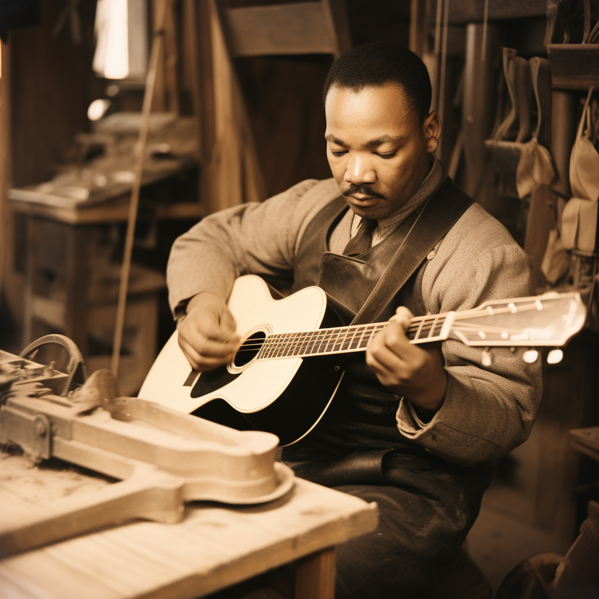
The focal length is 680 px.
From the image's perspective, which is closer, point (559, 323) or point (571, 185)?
point (559, 323)

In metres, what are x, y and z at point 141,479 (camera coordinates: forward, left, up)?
(0.91, 0.21, -0.24)

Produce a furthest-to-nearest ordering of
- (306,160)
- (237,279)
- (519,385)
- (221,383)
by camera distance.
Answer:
1. (306,160)
2. (237,279)
3. (221,383)
4. (519,385)

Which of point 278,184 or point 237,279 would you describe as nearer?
point 237,279

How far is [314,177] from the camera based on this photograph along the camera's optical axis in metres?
2.47

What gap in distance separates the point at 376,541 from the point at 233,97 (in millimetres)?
1829

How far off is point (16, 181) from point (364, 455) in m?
3.33

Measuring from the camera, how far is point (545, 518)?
2.19 m

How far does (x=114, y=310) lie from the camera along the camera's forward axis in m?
3.36

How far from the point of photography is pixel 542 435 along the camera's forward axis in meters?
2.13

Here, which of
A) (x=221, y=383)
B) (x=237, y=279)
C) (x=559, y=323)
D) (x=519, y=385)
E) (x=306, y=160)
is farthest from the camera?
(x=306, y=160)

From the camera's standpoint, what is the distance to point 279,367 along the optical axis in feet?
4.35

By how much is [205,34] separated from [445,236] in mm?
1724

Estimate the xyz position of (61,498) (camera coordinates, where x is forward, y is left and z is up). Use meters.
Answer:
(0.94, 0.33, -0.27)

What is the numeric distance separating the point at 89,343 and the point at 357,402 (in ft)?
8.85

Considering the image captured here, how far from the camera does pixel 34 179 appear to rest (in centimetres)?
411

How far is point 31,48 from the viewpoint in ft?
13.1

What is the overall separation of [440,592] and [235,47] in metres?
1.84

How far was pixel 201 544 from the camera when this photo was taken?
2.73 feet

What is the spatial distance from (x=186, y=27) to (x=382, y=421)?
315 cm

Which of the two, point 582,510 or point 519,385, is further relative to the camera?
point 582,510

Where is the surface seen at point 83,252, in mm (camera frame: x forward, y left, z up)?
(3199, 1012, 218)

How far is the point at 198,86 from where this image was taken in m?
2.70
